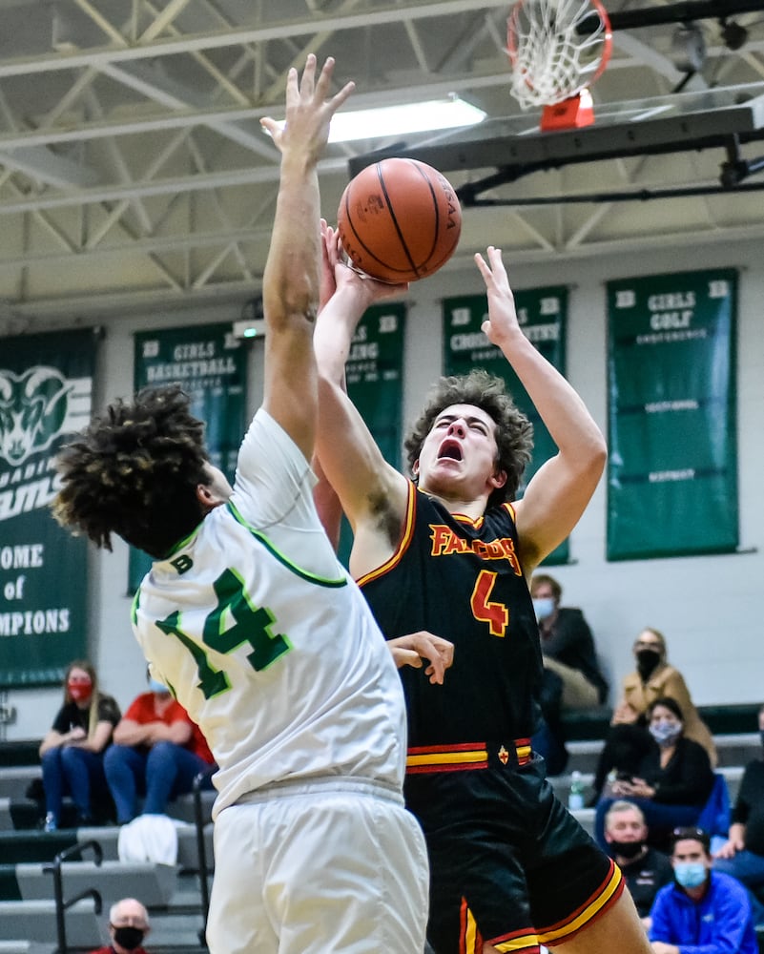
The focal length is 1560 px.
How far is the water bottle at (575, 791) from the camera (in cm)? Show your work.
Endpoints: (576, 770), (576, 810)
True size ~ 29.4 cm
Size in pixels = 810 - 770 = 40 px
Distance from the camera = focal length * true size / size in pixels = 1560 * 29.4 / 40 = 1146.6 cm
